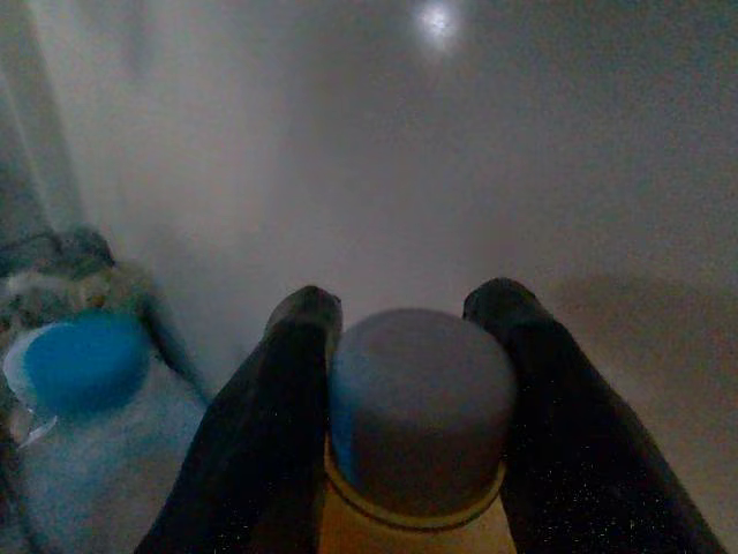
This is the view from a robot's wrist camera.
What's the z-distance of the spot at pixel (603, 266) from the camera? 9.9 centimeters.
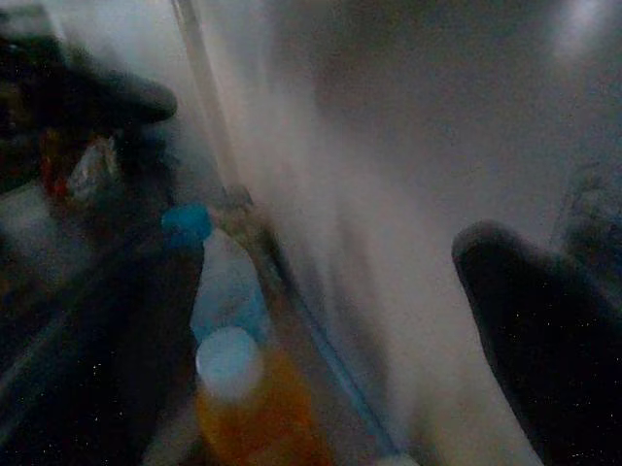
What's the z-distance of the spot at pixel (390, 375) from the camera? 33.6 centimeters.
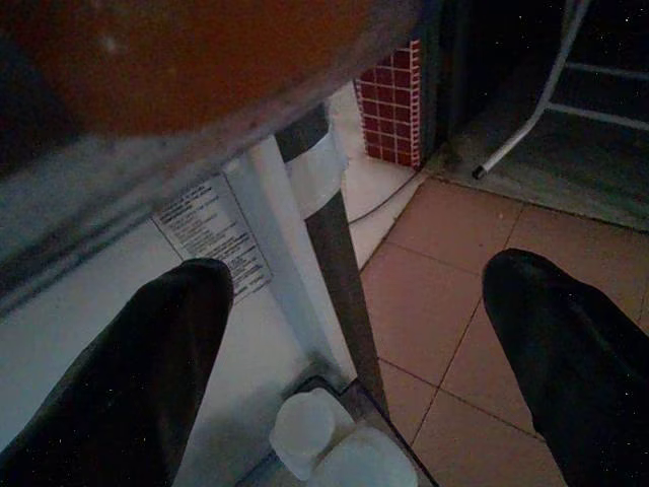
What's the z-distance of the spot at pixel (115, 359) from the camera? 6.3 centimeters.
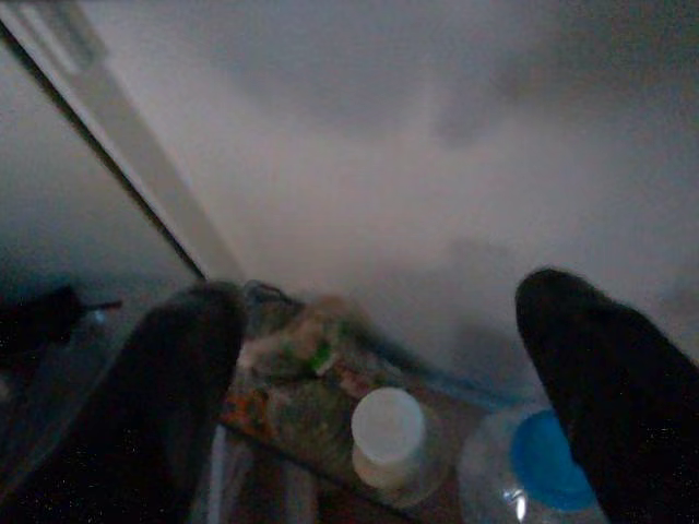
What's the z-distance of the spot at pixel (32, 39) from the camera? 18.5 centimeters.
